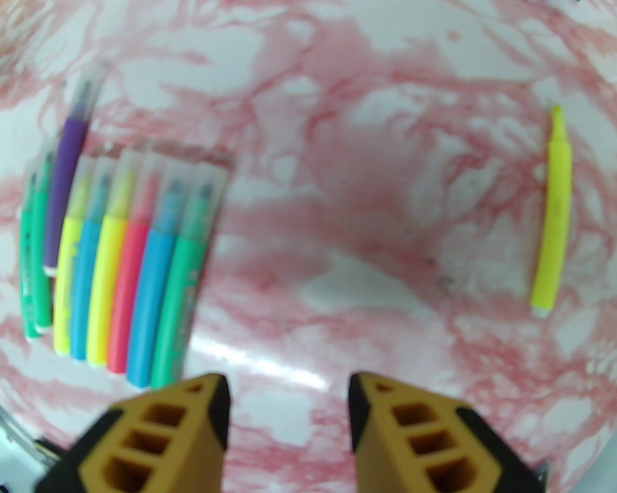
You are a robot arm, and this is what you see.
Say the depth of the surface at (489, 83). Use inches. Reply in plain English.
In camera coordinates, the surface at (489, 83) has a depth of 5.2 inches.
I need the actual distance from the surface at (536, 91) to the surface at (489, 83), not the on-screen one. Use inches. Reply in plain English.
The surface at (489, 83) lies at a distance from the surface at (536, 91) of about 1.5 inches.
Tell me the distance from the viewpoint to the surface at (430, 348). Use inches. Reply in plain English.
From the viewpoint of this photo, the surface at (430, 348) is 5.8 inches away.
what's the real distance the surface at (103, 21) to the surface at (100, 76)
Use inches. Reply in plain English.
Between the surface at (103, 21) and the surface at (100, 76), the distance is 2.0 inches.
Find the depth of the surface at (536, 91). Use inches. Reply in plain English.
Measured from the camera, the surface at (536, 91) is 5.1 inches away.
